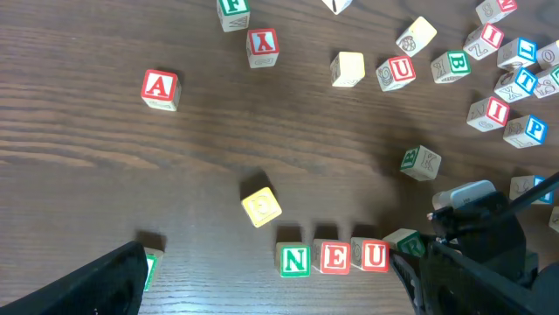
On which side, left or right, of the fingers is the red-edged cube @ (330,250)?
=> right
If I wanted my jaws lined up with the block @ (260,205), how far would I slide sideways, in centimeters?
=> 2.0cm left
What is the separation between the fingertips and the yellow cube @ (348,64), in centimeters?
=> approximately 27.7cm
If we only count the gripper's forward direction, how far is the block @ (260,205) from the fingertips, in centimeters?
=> approximately 15.9cm
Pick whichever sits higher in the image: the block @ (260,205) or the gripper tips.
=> the block @ (260,205)
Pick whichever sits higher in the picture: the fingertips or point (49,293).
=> the fingertips
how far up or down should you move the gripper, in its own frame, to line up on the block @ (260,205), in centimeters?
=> 9.2cm down
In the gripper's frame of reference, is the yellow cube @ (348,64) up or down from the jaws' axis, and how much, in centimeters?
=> 2.6cm up
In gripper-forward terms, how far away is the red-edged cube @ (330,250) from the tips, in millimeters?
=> approximately 144mm
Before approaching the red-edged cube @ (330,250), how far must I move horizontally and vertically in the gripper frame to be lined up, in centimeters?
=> 5.0cm right and 13.7cm down
